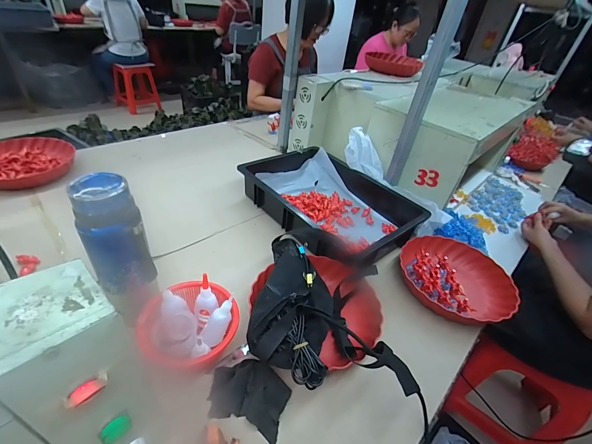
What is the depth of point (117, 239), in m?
0.418
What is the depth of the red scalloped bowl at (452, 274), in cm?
68.1
